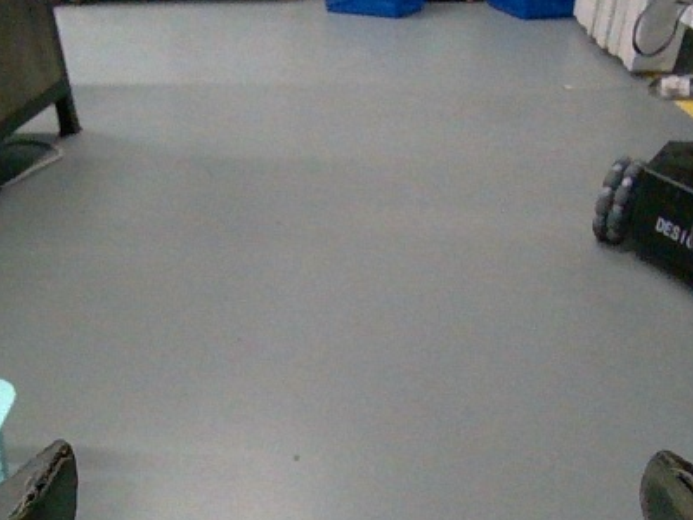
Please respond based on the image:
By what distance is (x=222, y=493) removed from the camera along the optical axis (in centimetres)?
77.2

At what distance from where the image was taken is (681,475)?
0.302 ft

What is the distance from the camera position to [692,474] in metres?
0.09

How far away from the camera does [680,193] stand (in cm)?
114.2

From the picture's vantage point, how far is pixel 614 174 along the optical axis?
4.221 feet
